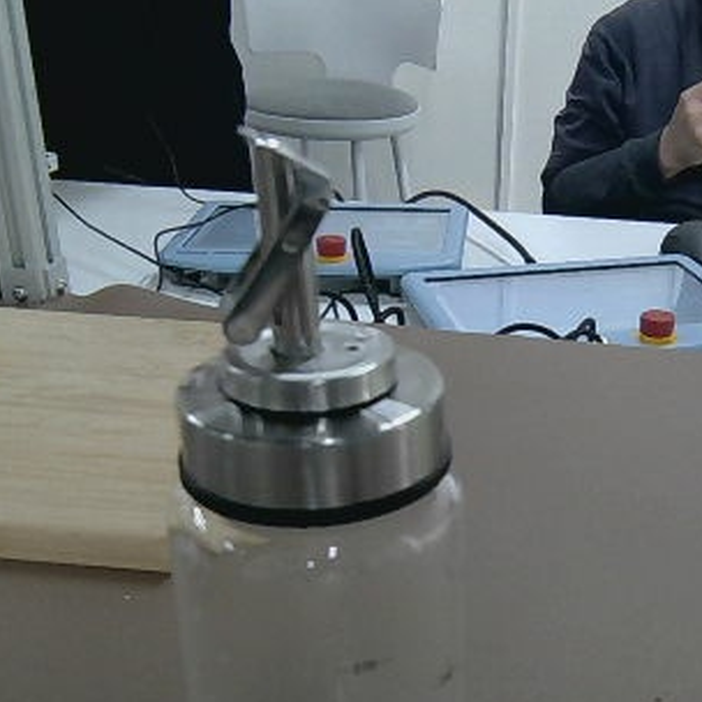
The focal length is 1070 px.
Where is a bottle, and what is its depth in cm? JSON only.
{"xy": [315, 539], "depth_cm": 19.1}
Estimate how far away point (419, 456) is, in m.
0.196
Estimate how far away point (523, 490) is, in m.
0.507
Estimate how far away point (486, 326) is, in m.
0.907
